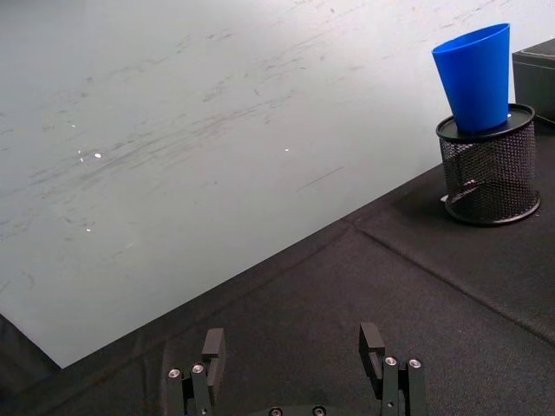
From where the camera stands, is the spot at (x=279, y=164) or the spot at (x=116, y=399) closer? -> It's the spot at (x=116, y=399).
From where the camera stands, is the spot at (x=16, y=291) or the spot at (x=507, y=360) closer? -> It's the spot at (x=507, y=360).
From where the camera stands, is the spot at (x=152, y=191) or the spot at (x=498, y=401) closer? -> It's the spot at (x=498, y=401).
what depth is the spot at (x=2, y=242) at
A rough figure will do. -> I'd estimate 607 mm.
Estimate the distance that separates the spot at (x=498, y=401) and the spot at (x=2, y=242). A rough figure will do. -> 749 mm or so.
